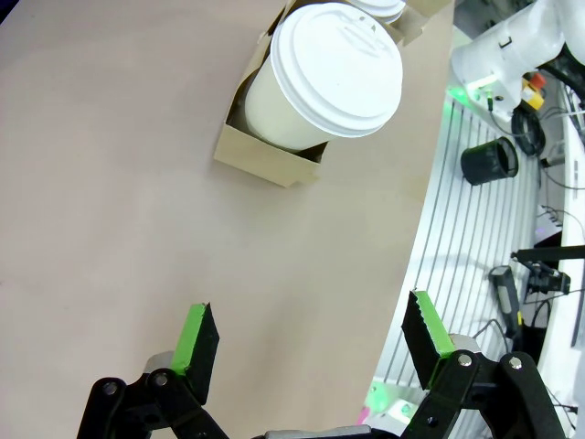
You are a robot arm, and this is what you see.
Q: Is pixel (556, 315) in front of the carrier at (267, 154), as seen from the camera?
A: no
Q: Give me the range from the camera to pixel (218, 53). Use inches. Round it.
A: 13 in
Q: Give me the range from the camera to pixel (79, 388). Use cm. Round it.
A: 26 cm
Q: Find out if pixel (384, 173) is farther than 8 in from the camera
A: yes
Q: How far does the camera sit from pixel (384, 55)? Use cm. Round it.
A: 18 cm
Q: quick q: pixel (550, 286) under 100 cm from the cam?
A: yes
